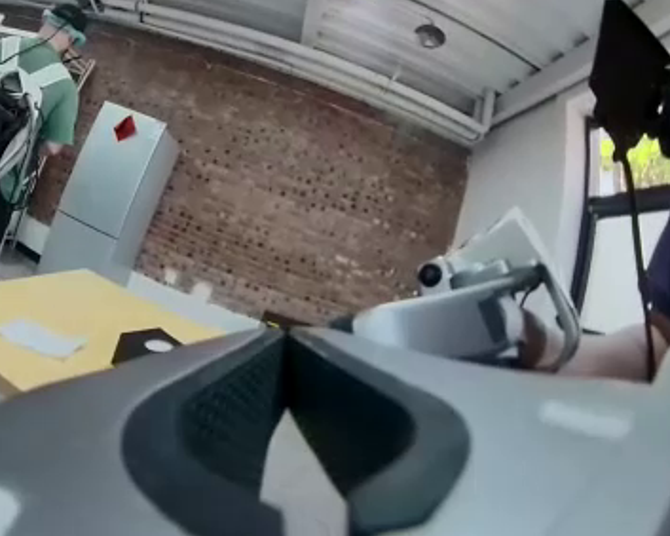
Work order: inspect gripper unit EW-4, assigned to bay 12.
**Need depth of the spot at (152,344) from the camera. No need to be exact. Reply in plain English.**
About 0.5 metres.

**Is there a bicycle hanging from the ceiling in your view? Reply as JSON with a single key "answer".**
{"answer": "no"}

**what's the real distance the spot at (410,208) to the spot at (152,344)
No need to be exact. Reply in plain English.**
I'd say 2.4 metres.

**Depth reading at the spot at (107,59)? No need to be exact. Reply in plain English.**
1.7 metres.

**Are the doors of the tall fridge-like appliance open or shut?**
Shut

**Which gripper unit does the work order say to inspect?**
EW-4

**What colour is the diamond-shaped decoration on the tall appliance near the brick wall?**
Red

